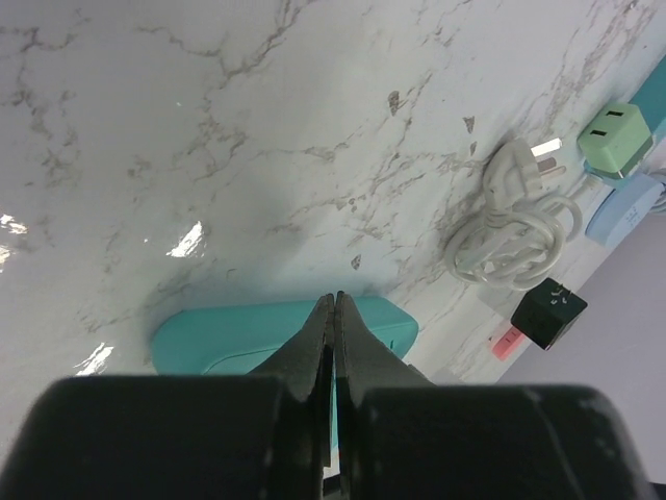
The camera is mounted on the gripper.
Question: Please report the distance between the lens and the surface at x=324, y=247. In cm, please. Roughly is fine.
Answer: Approximately 19 cm.

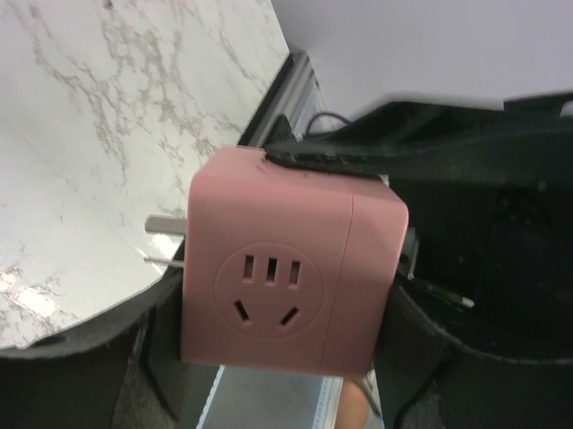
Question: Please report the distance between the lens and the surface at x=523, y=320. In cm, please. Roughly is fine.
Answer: Approximately 16 cm.

